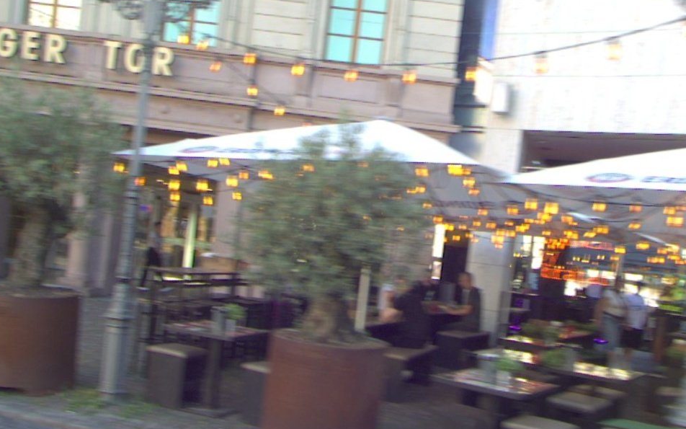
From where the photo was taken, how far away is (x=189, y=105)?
46.5ft

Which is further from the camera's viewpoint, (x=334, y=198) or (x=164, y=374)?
(x=164, y=374)

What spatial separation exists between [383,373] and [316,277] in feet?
3.89

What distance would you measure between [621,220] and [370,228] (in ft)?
15.6

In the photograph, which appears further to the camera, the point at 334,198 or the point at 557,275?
the point at 557,275

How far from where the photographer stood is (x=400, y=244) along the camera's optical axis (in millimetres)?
4982

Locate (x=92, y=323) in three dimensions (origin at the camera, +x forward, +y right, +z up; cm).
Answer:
(1089, -378, -160)

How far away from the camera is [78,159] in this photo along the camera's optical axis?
6780mm

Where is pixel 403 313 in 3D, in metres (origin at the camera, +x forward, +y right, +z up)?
(8.60, 0.75, -1.18)

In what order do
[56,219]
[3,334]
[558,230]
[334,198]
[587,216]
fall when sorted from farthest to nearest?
1. [558,230]
2. [587,216]
3. [56,219]
4. [3,334]
5. [334,198]

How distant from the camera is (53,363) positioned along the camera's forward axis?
6.55 metres

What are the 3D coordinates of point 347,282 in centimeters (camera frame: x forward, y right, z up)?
(505, 4, -47)

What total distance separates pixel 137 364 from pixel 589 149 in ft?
34.3

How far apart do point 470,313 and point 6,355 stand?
7.05 m

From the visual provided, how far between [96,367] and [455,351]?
202 inches

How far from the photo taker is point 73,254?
14.1 m

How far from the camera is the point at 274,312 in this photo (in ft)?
31.7

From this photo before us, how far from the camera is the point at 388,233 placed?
5.01 m

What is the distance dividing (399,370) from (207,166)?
304 centimetres

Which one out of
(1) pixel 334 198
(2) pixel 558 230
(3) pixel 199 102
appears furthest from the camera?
(3) pixel 199 102

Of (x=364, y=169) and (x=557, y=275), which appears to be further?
(x=557, y=275)

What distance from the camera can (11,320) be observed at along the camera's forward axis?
638cm

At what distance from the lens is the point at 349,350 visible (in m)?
5.28
